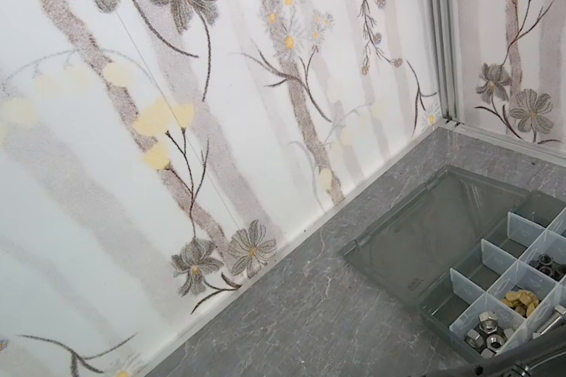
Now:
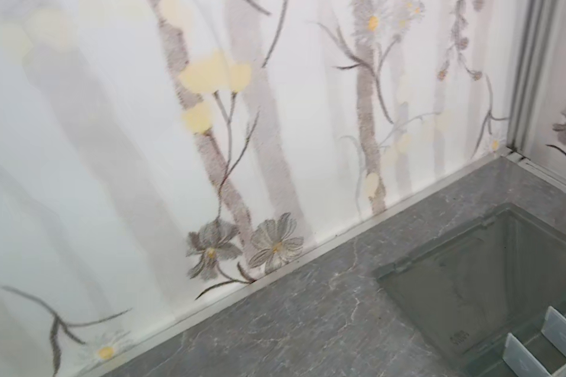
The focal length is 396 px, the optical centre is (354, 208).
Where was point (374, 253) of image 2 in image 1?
[338, 236]
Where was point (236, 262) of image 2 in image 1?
[219, 273]
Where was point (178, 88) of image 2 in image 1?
[135, 135]
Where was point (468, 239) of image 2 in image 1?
[416, 204]
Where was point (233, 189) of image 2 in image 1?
[201, 210]
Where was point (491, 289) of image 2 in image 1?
[439, 240]
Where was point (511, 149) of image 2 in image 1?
[447, 118]
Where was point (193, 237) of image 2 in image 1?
[176, 259]
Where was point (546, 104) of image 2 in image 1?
[465, 72]
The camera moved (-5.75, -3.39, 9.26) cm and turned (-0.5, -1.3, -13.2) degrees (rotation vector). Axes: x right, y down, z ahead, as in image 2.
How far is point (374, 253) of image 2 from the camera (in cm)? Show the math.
Match in image 1: (338, 236)
Lens distortion: small
Corrected for the turn = (338, 236) rotated by (0.5, 1.3, 13.2) degrees = (341, 229)
Shift in x = 341 - 374 = -33 px
Pixels from centre = 341 - 354 = -13 px
Depth = (focal length * move right - pixels from centre * move ahead) / shift = (396 * (-5.75) - (-13) * 9.26) / (-33) = (-2277 - (-120.38)) / (-33) = -2156.62 / (-33) = 65.4 cm
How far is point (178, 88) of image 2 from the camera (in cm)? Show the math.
Match in image 1: (135, 135)
Lens distortion: small, but non-square pixels can throw off triangulation
Depth: about 46.6 cm
